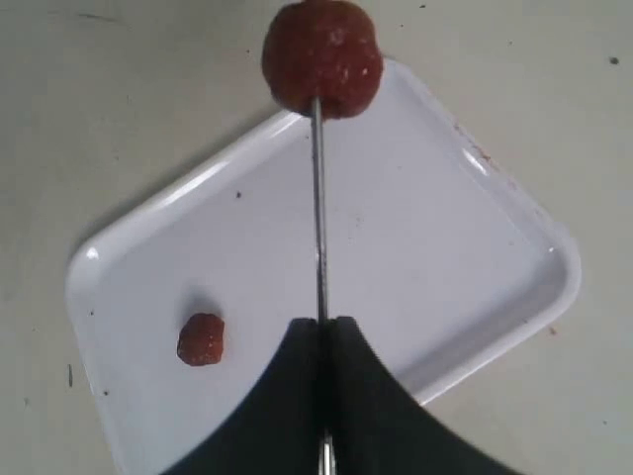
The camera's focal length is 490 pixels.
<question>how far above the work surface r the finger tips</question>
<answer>14.5 cm</answer>
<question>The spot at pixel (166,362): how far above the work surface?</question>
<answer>0.0 cm</answer>
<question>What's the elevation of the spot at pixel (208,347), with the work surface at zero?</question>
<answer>1.8 cm</answer>
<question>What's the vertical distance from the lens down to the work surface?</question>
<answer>26.4 cm</answer>
